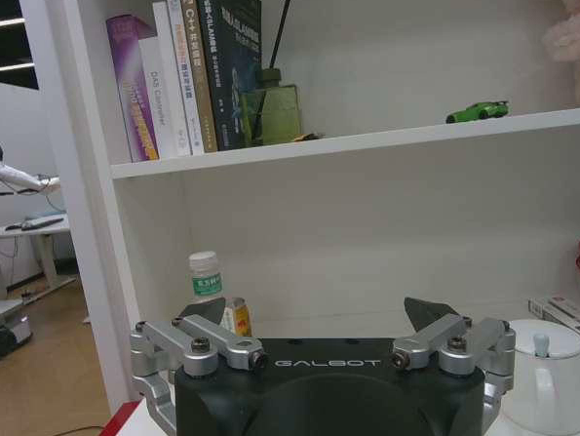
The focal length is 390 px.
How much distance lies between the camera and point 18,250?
4045 mm

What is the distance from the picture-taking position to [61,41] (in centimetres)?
74.2

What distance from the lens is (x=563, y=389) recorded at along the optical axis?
1.299 ft

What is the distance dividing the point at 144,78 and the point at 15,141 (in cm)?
464.9

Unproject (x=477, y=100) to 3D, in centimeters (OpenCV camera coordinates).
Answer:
(33.1, -20.7, 66.8)

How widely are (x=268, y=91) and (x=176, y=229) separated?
0.303m

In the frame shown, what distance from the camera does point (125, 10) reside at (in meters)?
0.593

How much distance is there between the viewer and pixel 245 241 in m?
0.767

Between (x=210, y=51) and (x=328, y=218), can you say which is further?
(x=328, y=218)

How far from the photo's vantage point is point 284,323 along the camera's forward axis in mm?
770

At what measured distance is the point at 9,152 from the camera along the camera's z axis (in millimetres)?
4098

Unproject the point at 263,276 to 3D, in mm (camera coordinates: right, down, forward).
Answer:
(-53, 118, 776)

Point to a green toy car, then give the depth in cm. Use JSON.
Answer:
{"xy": [477, 110], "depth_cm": 50.3}

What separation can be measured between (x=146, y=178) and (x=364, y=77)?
415 mm

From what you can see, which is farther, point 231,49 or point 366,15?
point 366,15

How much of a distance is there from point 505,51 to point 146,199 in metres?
0.653

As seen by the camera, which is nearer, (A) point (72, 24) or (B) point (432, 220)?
(A) point (72, 24)

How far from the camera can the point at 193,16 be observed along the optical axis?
518 millimetres

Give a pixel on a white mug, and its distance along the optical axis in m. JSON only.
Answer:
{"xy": [546, 376], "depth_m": 0.397}
